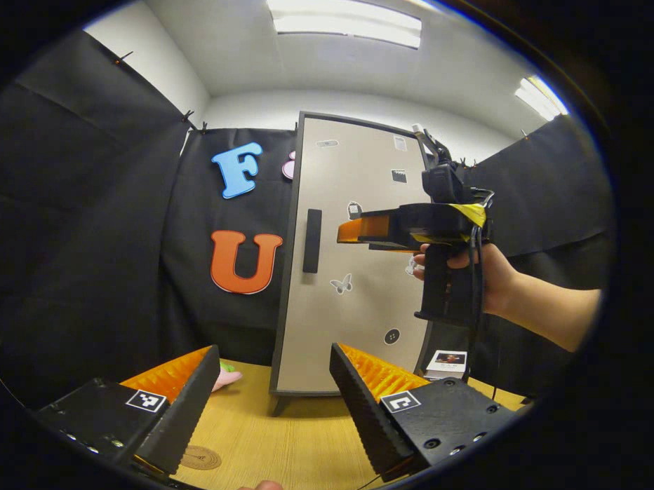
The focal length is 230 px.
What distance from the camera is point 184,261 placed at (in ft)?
2.735

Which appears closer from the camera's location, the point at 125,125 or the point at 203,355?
the point at 203,355

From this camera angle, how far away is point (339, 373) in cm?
12.6

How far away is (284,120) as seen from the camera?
1585 mm

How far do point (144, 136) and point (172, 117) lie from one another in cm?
22.6

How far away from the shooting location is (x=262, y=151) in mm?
1041

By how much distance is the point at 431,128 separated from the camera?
1645 mm

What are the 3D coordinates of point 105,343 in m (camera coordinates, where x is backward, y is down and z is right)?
(-0.457, 0.450, -0.824)

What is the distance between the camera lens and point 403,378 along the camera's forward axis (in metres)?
0.096

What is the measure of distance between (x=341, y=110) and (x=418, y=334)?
1.969 m

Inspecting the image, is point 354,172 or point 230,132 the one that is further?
point 230,132

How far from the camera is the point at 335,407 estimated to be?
51.0cm

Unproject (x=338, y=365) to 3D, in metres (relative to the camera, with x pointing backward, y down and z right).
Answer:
(-0.132, 0.092, 0.012)

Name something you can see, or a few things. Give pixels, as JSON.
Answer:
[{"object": "wooden tabletop", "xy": [284, 443]}]

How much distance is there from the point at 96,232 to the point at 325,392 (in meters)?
0.934

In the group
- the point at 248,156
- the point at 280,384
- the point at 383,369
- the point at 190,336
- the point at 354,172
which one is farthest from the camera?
the point at 248,156

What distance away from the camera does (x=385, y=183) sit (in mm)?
542

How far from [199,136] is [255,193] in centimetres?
56.1
